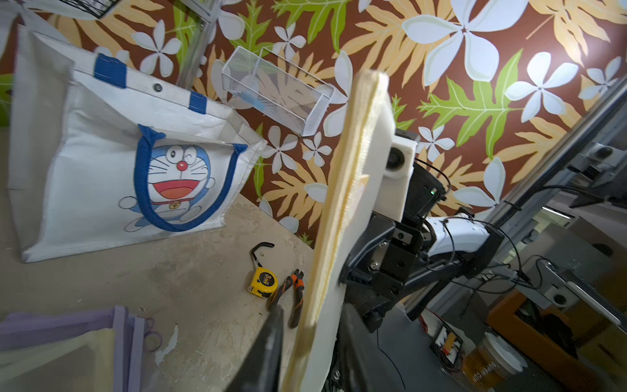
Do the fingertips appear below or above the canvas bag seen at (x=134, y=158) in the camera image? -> below
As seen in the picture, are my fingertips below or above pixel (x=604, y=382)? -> above
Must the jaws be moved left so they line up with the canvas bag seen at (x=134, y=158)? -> yes
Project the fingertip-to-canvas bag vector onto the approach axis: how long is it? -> 233 mm
